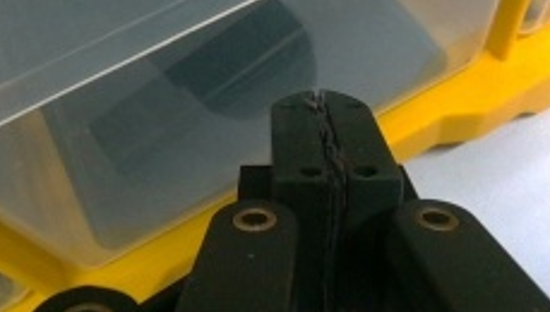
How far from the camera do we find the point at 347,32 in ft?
0.317

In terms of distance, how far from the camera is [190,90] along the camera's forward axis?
88 millimetres

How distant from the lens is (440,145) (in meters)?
0.151

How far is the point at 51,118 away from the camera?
0.077 m

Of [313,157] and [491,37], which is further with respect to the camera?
[491,37]

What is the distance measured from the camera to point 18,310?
117 mm

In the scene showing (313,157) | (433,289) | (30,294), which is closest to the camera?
(433,289)

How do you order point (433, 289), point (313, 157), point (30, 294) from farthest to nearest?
point (30, 294)
point (313, 157)
point (433, 289)

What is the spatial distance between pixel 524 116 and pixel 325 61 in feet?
0.266

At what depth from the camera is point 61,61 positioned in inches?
2.43

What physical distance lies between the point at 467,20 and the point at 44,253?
0.101 meters

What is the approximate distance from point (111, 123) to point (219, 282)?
0.037 meters

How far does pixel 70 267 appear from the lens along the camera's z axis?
0.374ft

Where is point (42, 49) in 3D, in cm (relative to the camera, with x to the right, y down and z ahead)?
(-2.7, -1.2, 5.9)

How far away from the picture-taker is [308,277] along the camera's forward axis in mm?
79

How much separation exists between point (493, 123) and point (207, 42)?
0.089 m

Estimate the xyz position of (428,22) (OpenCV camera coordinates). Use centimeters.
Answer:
(3.2, -2.8, 10.7)

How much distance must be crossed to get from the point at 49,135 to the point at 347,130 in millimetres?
47

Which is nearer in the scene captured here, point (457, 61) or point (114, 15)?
point (114, 15)

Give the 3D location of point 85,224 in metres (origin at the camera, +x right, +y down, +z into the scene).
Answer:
(-0.037, 0.013, 0.103)

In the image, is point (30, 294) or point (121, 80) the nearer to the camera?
point (121, 80)

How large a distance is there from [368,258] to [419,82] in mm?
62

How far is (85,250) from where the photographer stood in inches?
4.35
